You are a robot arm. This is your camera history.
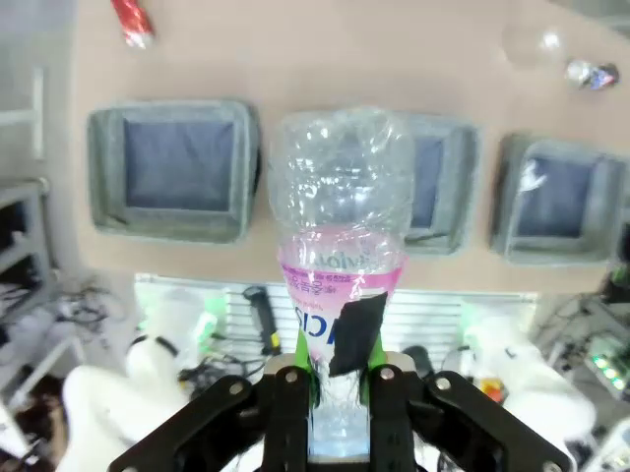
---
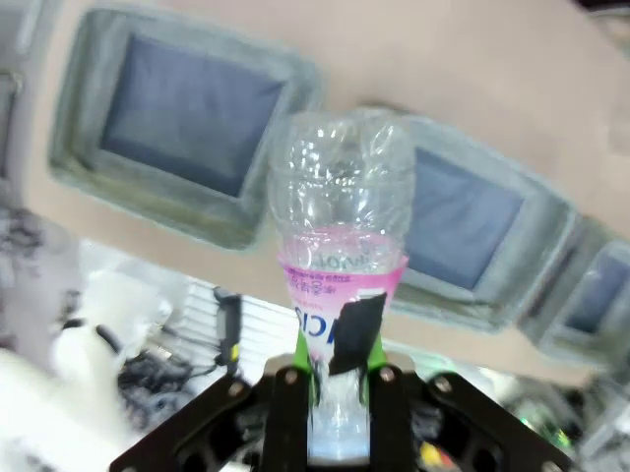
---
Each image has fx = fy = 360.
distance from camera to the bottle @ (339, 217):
10.6 cm
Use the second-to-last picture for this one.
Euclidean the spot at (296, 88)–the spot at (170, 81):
21.9 cm
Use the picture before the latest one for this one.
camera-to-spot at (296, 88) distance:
54.0 cm
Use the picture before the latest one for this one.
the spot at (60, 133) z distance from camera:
137.4 cm
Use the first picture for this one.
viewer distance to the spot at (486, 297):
84.2 cm
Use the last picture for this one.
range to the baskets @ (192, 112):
38.9 cm
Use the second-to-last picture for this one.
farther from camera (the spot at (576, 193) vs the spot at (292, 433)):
the spot at (576, 193)
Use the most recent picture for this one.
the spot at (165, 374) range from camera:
73.9 cm
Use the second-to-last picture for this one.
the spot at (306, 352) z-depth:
11.4 cm
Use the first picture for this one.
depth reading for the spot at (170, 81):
53.0 cm
